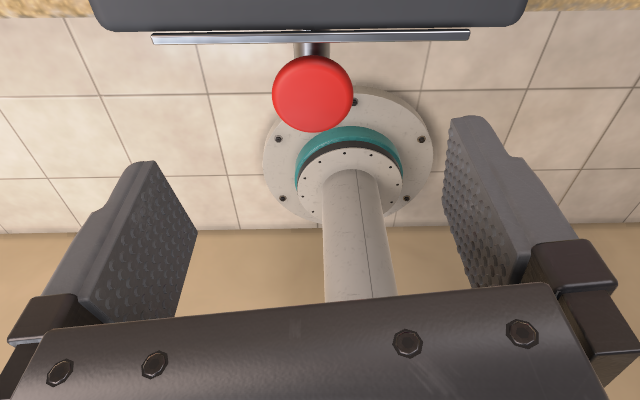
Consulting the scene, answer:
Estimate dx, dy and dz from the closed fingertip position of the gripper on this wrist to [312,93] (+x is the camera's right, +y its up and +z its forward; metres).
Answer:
(0.001, 0.039, 0.027)

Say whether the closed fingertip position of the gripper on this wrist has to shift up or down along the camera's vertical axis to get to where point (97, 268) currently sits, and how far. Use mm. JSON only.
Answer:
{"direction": "down", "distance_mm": 23}

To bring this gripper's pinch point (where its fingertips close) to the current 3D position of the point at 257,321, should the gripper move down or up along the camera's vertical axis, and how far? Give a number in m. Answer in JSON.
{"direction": "down", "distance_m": 0.028}

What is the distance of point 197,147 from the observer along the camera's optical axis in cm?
116.9

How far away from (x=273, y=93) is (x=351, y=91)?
0.034 meters

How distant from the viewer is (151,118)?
3.582 ft

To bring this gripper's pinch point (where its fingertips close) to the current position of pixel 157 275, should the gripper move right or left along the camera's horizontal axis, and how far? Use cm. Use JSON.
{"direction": "left", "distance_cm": 4.6}

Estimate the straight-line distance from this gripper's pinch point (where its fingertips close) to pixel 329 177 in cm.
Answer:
94.6

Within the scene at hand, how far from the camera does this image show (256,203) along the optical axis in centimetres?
134.9

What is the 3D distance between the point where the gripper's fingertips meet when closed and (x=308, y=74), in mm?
50

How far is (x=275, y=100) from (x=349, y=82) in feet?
0.107

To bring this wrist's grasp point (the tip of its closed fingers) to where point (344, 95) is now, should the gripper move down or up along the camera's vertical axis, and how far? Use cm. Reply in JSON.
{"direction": "up", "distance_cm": 3.9}

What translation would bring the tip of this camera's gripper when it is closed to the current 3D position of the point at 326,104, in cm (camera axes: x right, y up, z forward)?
(0.7, 3.6, 3.1)

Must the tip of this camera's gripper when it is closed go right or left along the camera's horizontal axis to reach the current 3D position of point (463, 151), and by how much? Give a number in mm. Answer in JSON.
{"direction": "right", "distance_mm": 45}

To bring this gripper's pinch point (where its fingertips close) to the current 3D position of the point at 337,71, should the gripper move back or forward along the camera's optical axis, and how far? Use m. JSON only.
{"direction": "forward", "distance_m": 0.022}

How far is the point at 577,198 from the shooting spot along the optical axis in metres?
1.360

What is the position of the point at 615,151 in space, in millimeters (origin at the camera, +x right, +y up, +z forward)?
(962, 158, 1210)

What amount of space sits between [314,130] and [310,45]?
3.7 cm

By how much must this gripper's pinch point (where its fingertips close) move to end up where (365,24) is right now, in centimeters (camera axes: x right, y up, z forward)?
(2.1, 5.9, 0.7)

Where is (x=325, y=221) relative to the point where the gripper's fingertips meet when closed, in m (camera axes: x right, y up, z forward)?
(0.019, -0.063, 0.854)
